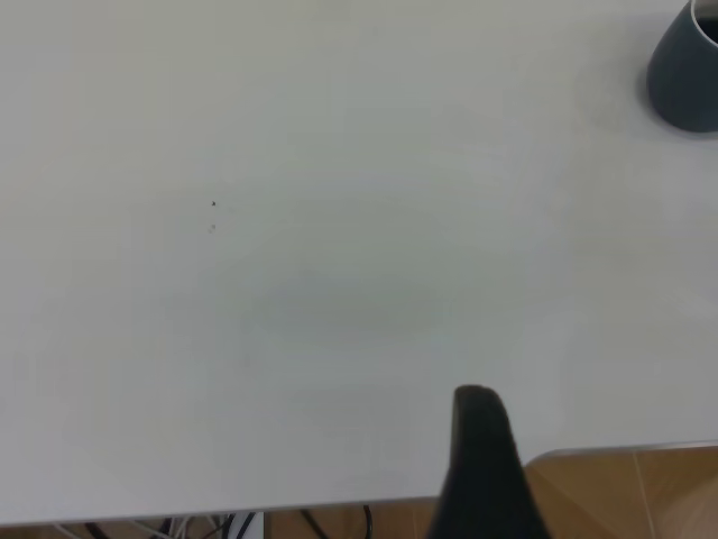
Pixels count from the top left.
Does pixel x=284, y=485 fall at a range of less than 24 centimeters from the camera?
no
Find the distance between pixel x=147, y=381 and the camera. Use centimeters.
approx. 48.2 centimeters
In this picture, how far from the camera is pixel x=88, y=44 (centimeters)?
approx. 61.2 centimeters
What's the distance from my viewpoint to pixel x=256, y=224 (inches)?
approx. 21.0 inches
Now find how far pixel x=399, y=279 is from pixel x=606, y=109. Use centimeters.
approx. 23.4 centimeters
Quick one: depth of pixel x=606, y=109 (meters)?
approx. 0.578 meters
